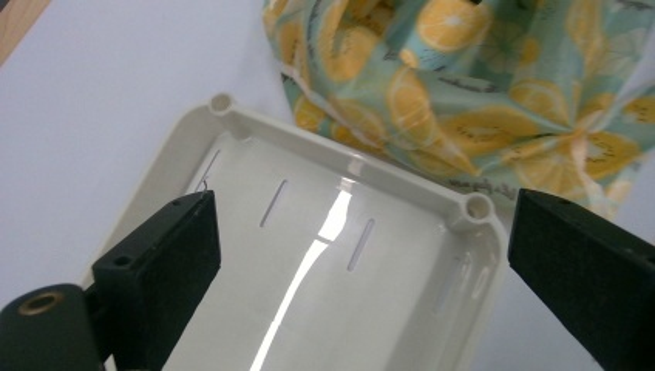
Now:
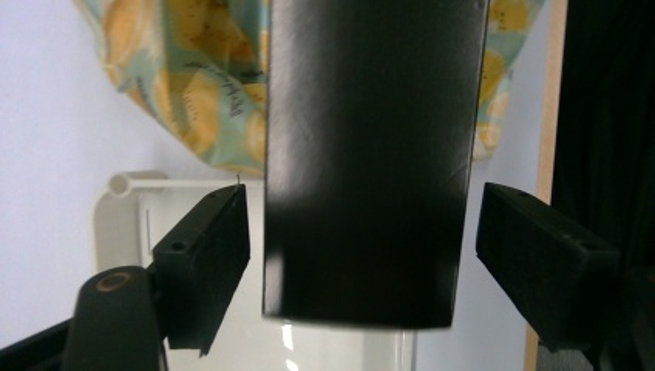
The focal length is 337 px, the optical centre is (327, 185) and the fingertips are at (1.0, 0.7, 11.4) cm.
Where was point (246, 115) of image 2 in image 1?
[397, 63]
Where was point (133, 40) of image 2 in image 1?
out of view
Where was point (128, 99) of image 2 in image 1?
[274, 50]
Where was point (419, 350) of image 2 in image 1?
out of view
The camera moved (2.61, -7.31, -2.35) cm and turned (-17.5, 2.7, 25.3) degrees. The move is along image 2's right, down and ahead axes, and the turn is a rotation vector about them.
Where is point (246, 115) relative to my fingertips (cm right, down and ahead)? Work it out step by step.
Match in image 1: (397, 63)
Lens distortion: small
With the camera's turn undone = (397, 63) rotated by (17.5, -2.7, -25.3) degrees = (298, -88)
Shift in y = -88 - 115 = -203 px
Pixels from centre = -88 - 185 = -273 px
Depth = (focal length * move down - pixels from centre * move ahead) / shift = (337 * (-7.31) - (-273) * (-2.35)) / (-203) = (-2463.47 - 641.55) / (-203) = -3105.02 / (-203) = 15.3 cm
Right of the camera = (x - centre x) * depth / focal length = (246 - 327) * 15.3 / 337 = -3.7 cm
Down from the camera = (y - centre y) * depth / focal length = (115 - 185) * 15.3 / 337 = -3.2 cm
From the fingertips = (right, down, depth) - fingertips = (-3.7, -3.2, 15.3) - (1.0, 0.7, 11.4) = (-4.7, -3.9, 3.9) cm
Would closing now pinch that exact spot? no
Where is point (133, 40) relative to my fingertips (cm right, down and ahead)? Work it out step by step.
Match in image 1: out of view, so can't triangulate
Depth: about 14.5 cm
Right of the camera: about -8.5 cm
Down from the camera: about -6.3 cm
From the fingertips = (right, down, depth) - fingertips = (-8.5, -6.3, 14.5) - (1.0, 0.7, 11.4) = (-9.5, -7.0, 3.1) cm
Would closing now pinch that exact spot? no
